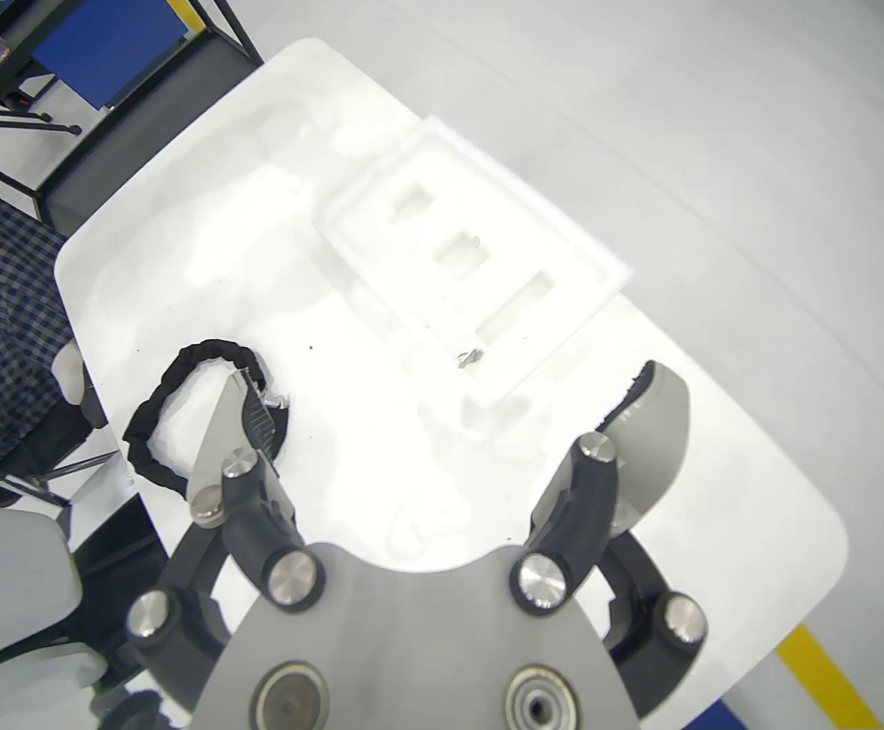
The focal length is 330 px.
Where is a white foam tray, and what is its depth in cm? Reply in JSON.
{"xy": [471, 257], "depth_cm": 36.6}
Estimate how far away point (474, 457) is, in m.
0.35
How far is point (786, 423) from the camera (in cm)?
77.8
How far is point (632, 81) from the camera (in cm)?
106.5
